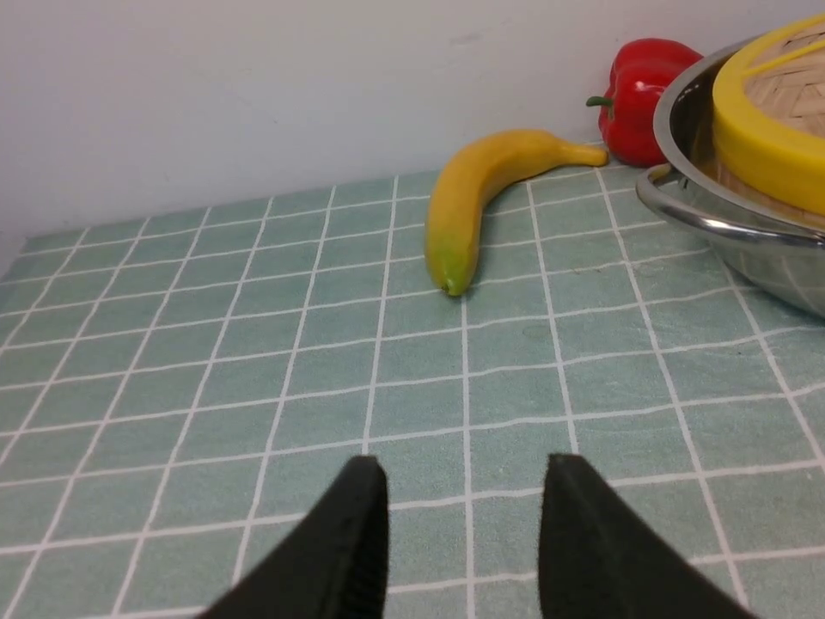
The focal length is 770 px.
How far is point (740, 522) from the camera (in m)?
0.289
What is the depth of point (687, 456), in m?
0.317
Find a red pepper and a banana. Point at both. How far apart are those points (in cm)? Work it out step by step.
Red pepper: at (652, 61), depth ~ 48.3 cm
Banana: at (510, 156), depth ~ 50.3 cm
Offset in the image plane ~ 10.2 cm
Depth offset = 50.3 - 48.3 = 2.0 cm
Straight-line distance = sqrt(offset in the image plane**2 + depth offset**2) = sqrt(10.2**2 + 2.0**2) = 10.4 cm
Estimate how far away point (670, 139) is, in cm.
38.5
